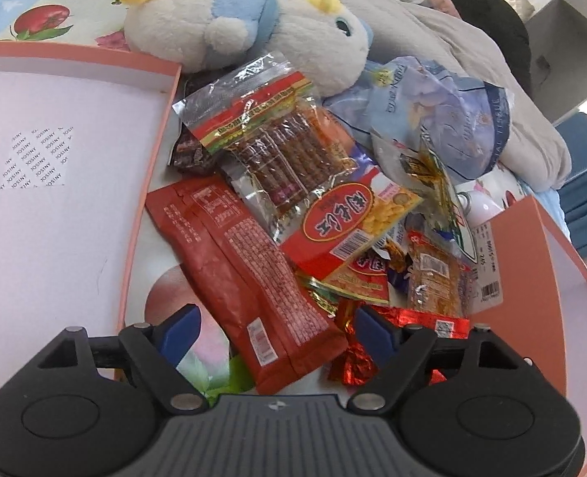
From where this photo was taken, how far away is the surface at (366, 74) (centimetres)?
Roughly 27.6 cm.

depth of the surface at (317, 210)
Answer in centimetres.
Roughly 20.4 cm.

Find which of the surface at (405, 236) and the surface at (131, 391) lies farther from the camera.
The surface at (405, 236).

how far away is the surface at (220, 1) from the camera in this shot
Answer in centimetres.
Roughly 17.4 cm.

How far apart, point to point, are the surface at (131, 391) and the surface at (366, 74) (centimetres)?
Roughly 31.7 cm.

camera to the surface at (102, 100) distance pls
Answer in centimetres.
Roughly 18.4 cm.

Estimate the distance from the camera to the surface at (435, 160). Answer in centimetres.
Roughly 27.3 cm.

